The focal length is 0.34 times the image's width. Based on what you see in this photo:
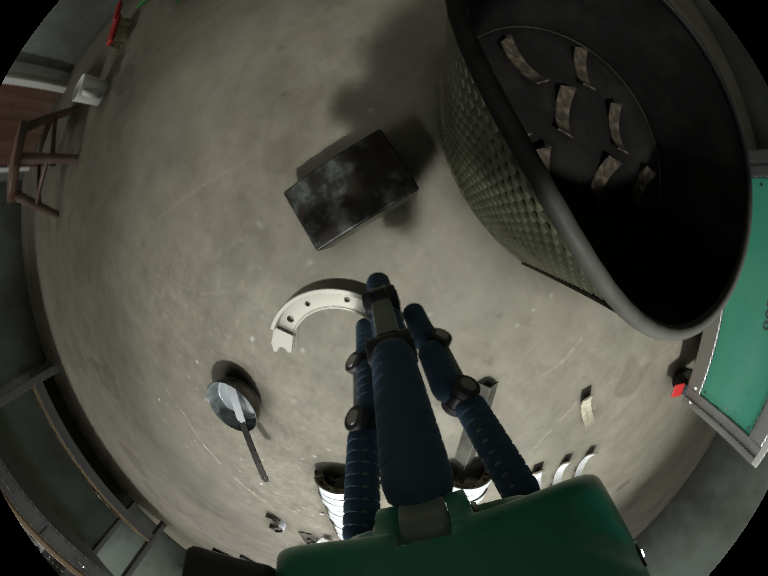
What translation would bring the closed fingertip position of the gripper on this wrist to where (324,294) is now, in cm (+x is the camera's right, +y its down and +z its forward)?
(-4.4, -1.5, 0.1)

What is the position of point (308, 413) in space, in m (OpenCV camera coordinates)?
(-0.118, 0.197, 0.366)

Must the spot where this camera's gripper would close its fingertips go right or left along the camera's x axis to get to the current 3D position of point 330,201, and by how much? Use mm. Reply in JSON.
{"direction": "left", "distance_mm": 56}

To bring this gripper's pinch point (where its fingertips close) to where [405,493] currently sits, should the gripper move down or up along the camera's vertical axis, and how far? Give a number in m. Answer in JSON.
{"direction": "down", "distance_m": 0.020}

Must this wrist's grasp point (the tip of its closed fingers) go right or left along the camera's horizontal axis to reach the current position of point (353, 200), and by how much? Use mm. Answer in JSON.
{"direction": "left", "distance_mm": 32}

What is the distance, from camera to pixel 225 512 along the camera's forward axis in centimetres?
53.2

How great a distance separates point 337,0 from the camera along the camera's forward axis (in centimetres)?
21.7

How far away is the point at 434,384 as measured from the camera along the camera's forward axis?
122mm

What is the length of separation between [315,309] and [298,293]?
0.055 ft

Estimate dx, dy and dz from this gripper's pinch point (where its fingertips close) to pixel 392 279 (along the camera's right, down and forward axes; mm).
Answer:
(7, -29, 132)

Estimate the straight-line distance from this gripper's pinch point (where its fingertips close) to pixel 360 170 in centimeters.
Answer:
14.8

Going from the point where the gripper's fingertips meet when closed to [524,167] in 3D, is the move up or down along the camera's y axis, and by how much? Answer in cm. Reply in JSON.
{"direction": "up", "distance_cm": 7.7}

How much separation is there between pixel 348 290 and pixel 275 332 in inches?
2.77

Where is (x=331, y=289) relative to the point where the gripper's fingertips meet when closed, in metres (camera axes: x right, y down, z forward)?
(-0.036, -0.018, -0.010)

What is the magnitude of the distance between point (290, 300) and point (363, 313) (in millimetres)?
51

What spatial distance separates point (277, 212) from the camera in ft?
0.988

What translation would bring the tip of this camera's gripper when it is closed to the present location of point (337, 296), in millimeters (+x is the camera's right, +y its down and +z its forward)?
(-34, -13, 1)

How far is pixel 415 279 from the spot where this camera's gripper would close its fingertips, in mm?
138

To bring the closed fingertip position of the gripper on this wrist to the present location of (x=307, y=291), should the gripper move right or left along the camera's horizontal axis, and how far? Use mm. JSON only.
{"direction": "left", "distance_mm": 53}

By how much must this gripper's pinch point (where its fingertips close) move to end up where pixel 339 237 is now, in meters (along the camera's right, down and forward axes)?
(-0.047, -0.069, 0.079)
